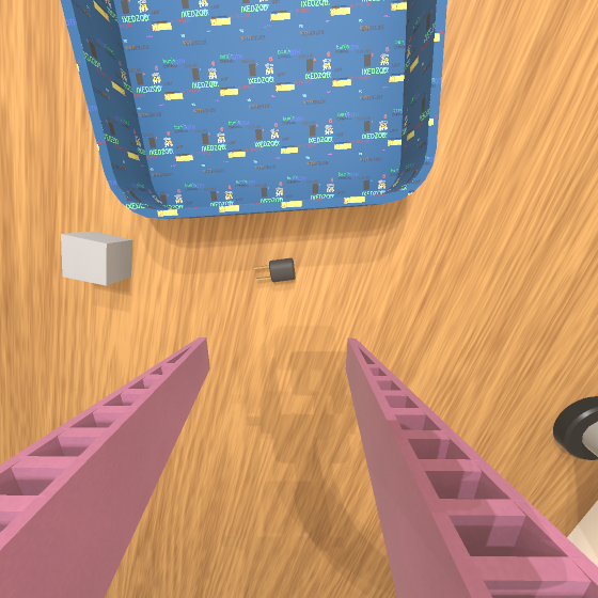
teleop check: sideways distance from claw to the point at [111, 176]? 148 millimeters left
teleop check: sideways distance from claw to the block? 191 millimeters left
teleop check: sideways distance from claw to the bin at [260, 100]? 30 millimeters left
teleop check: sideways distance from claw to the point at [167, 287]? 148 millimeters left
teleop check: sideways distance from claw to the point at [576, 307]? 340 millimeters right
